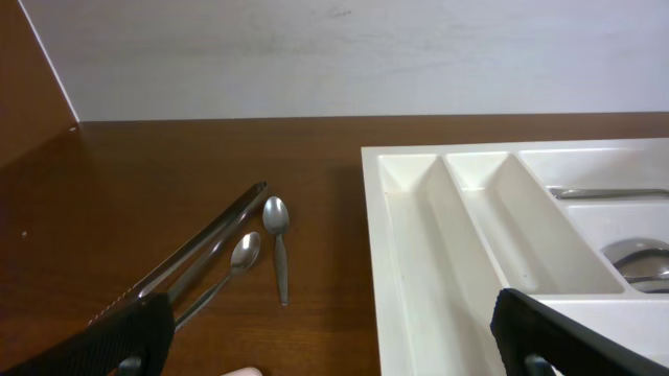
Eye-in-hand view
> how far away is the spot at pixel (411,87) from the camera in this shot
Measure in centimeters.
approximately 57.8 centimetres
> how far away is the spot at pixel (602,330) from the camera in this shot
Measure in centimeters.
approximately 23.5 centimetres
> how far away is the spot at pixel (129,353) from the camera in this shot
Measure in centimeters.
approximately 7.6 centimetres
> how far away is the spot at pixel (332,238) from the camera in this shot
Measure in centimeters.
approximately 35.9 centimetres
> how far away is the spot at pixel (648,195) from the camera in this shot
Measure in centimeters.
approximately 39.1 centimetres
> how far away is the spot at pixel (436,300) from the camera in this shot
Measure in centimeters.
approximately 29.2 centimetres
